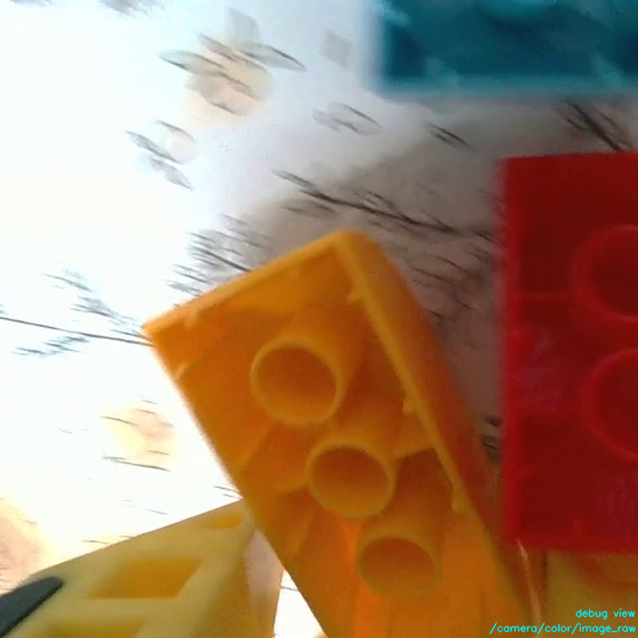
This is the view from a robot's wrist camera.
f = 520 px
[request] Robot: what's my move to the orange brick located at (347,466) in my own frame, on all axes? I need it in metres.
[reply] Left by 0.007 m, then up by 0.023 m, then back by 0.013 m.
